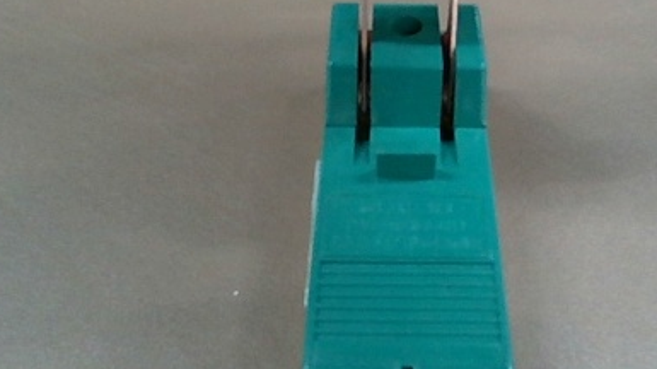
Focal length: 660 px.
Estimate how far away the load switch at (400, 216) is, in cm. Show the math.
Actual size ~ 4.2 cm
Edges: (313, 216), (495, 216)
Size in the image = 495 - 313 = 182 px
Distance from the camera = focal length * actual size / size in the image = 660 * 4.2 / 182 = 15.2 cm
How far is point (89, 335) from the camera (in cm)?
16.7
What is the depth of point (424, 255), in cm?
14.8
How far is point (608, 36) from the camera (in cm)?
25.0
